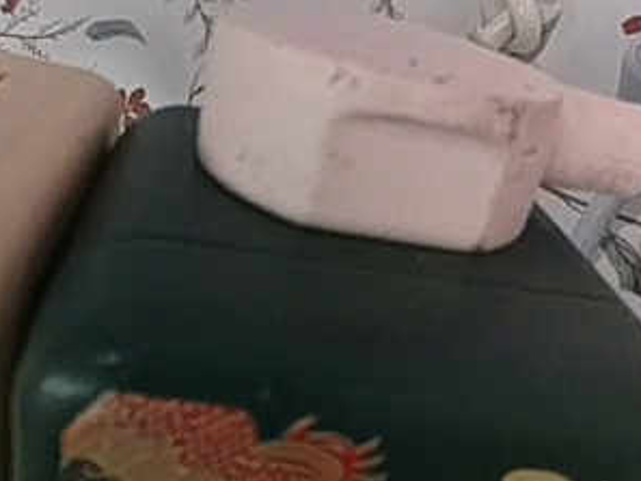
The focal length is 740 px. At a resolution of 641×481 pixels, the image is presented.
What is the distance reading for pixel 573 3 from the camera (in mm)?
203

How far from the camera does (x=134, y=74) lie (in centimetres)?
25.7

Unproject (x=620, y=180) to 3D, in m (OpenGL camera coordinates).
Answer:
(0.034, 0.007, -0.079)

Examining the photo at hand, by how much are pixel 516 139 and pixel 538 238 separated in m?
0.015

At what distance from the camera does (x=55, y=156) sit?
0.067 m

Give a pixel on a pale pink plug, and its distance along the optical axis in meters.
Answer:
(374, 126), 0.060 meters

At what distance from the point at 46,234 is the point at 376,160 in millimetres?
29

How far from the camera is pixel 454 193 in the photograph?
63 millimetres

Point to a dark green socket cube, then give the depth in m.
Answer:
(352,441), 0.048 m

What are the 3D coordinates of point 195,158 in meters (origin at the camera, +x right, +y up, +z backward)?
(-0.012, 0.008, -0.071)

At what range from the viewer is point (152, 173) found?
6.8 cm

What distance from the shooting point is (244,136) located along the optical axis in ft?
0.209

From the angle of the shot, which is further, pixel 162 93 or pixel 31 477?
pixel 162 93

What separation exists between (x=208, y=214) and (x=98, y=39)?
0.232 m

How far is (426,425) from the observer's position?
0.160 ft

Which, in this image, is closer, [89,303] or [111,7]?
[89,303]

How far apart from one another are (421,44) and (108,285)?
39mm

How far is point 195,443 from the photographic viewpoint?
1.86 inches
